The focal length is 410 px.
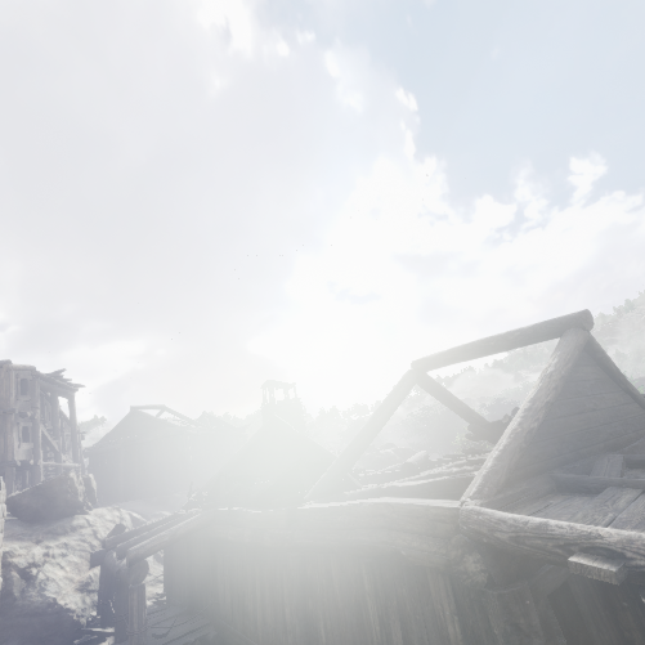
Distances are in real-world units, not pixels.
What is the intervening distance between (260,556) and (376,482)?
23.2 feet

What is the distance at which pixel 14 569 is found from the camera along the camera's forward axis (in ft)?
47.9

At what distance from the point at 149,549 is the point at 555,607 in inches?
382

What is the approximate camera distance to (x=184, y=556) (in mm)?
13859

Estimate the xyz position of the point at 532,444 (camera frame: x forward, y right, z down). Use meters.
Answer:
(6.42, 3.37, 2.00)

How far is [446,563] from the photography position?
5.15m

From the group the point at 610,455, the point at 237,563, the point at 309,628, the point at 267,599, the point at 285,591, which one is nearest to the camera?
the point at 610,455

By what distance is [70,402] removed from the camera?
29.6m

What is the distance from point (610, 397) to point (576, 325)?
1907mm

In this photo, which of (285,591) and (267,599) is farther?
(267,599)

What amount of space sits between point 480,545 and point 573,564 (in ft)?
4.10

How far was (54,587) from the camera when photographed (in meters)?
15.0

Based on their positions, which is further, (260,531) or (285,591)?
(260,531)

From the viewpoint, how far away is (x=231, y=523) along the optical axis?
1099 cm

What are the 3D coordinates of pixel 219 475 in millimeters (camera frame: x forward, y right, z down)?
(13299, -3369, 5117)

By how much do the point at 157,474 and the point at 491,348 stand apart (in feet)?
115

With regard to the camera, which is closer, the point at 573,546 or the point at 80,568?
the point at 573,546

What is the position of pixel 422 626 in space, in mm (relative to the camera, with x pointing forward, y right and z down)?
(5464, 1403, 4270)

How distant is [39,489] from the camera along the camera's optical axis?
18119 millimetres

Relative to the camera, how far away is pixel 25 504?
17.5 meters

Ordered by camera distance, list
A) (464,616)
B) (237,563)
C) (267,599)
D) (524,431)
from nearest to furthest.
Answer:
(464,616)
(524,431)
(267,599)
(237,563)

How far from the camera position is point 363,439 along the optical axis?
10.2m

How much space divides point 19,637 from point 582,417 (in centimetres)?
1893
